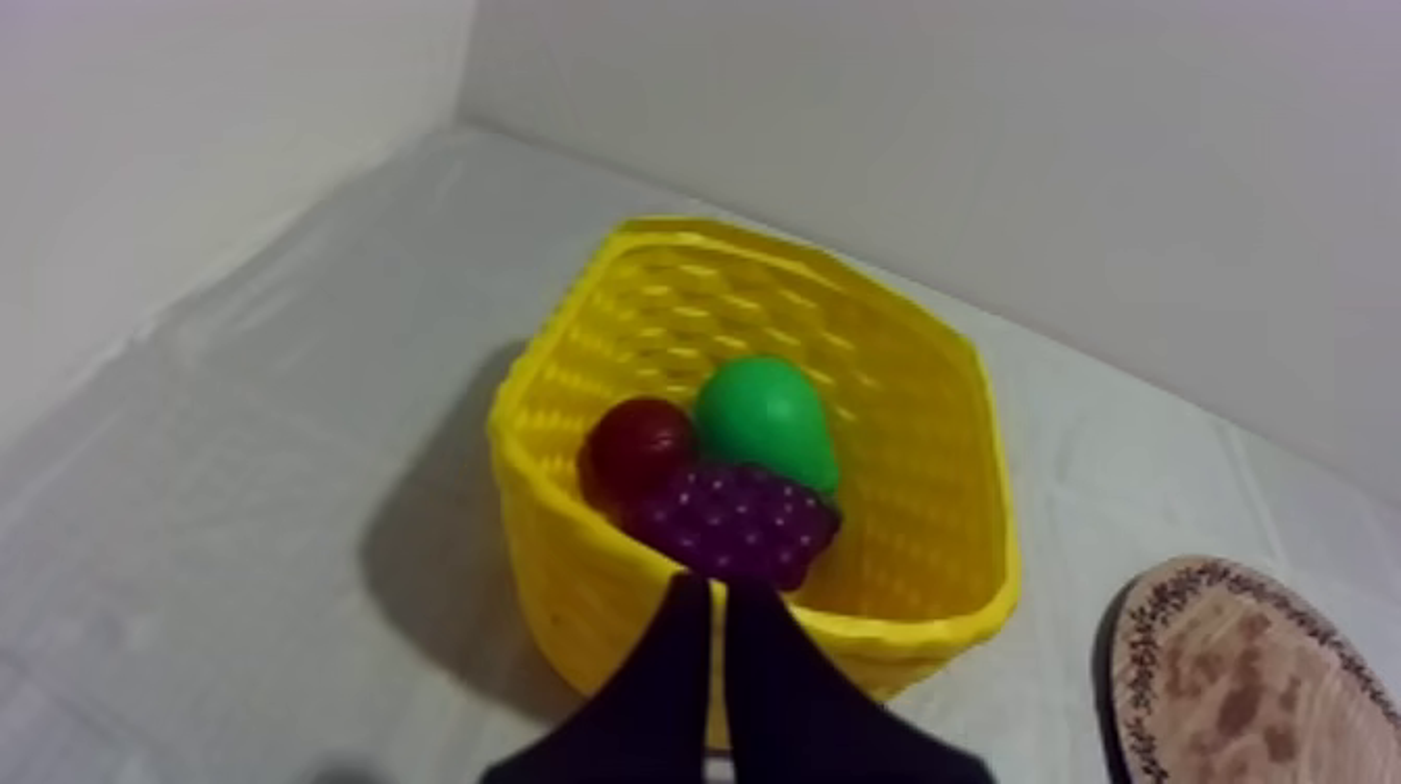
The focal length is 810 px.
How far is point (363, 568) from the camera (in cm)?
30.6
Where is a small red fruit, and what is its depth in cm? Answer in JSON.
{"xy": [634, 447], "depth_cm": 34.8}
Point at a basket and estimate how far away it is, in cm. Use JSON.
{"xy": [920, 438], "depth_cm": 36.7}
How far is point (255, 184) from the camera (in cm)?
43.2
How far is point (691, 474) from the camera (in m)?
0.329
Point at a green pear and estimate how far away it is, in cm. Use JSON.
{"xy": [766, 418], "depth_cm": 36.8}
